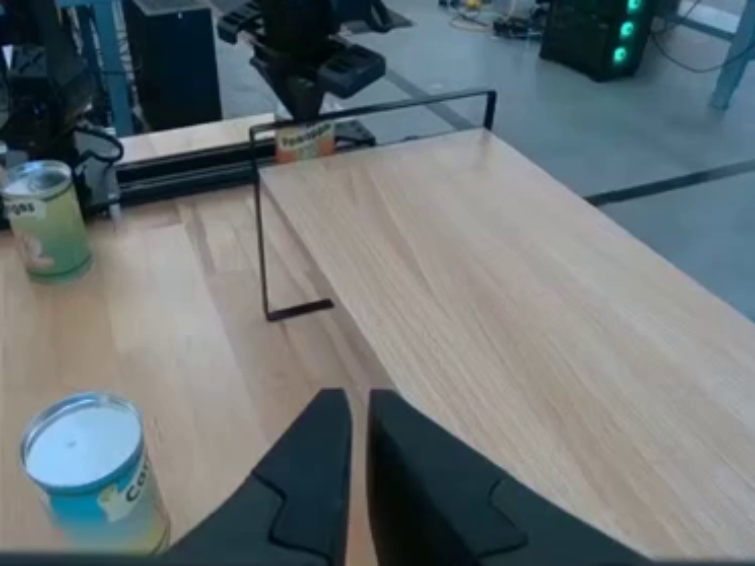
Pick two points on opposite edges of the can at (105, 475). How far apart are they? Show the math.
True size ≈ 5.7 cm
Edges: (46, 491), (150, 464)
Apparent size = sqrt((150 - 46)^2 + (491 - 464)^2) = 107 px
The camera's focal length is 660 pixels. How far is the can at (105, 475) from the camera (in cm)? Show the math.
Depth = focal length * true size / apparent size = 660 * 5.7 / 107 = 35.2 cm
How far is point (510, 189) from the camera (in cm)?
46.5
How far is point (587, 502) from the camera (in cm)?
26.3
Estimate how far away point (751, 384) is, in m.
0.307
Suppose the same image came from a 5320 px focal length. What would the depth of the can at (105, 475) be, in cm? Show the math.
Depth = focal length * true size / apparent size = 5320 * 5.7 / 107 = 283.4 cm
